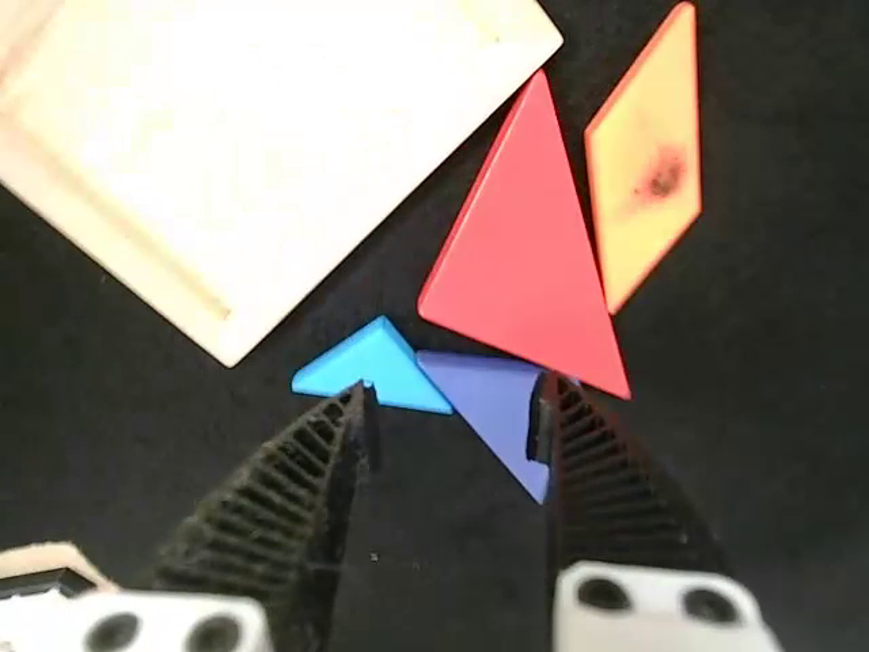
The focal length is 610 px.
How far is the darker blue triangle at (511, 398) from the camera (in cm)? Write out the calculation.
Actual span ≈ 2.8 cm
Opposite edges: (475, 431), (542, 371)
Span in the image = √((542 − 475)² + (431 − 371)²) = 90 px
Depth = focal length × actual span / span in the image = 610 × 2.8 / 90 = 19.0 cm
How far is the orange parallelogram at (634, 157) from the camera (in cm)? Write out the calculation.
Actual span ≈ 2.6 cm
Opposite edges: (587, 159), (699, 156)
Span in the image = √((699 − 587)² + (159 − 156)²) = 112 px
Depth = focal length × actual span / span in the image = 610 × 2.6 / 112 = 14.2 cm
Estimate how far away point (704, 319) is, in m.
0.18
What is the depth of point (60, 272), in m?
0.17
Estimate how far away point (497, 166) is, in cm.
15.3
